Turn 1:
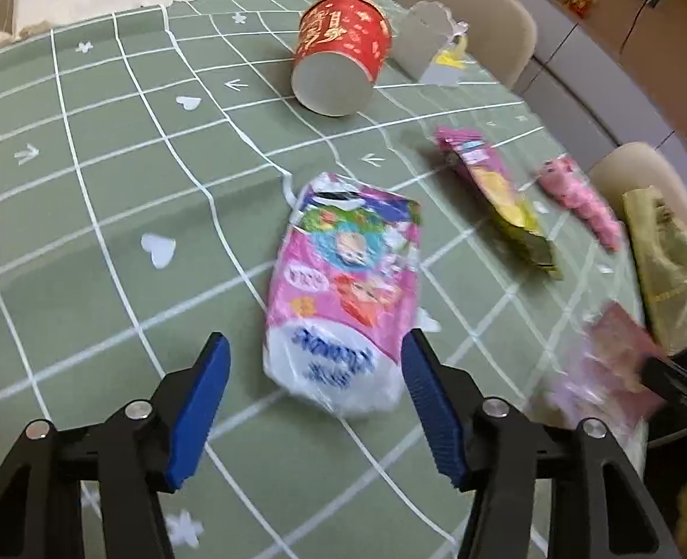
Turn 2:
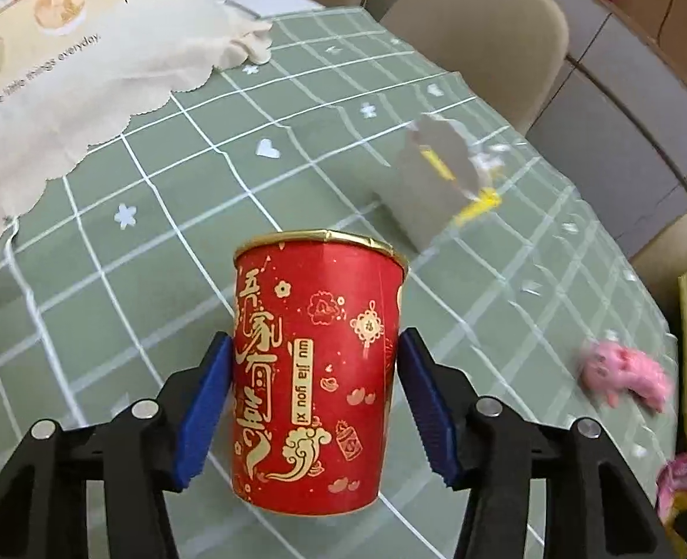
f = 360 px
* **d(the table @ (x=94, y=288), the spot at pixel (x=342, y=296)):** 14.0 cm
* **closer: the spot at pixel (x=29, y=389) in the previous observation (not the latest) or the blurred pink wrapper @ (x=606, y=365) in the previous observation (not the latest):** the spot at pixel (x=29, y=389) in the previous observation (not the latest)
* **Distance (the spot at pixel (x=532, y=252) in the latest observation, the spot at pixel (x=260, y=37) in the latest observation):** 31.0 cm
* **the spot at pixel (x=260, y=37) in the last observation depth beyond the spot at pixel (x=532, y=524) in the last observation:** 11.9 cm
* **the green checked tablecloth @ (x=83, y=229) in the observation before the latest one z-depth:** 12.2 cm
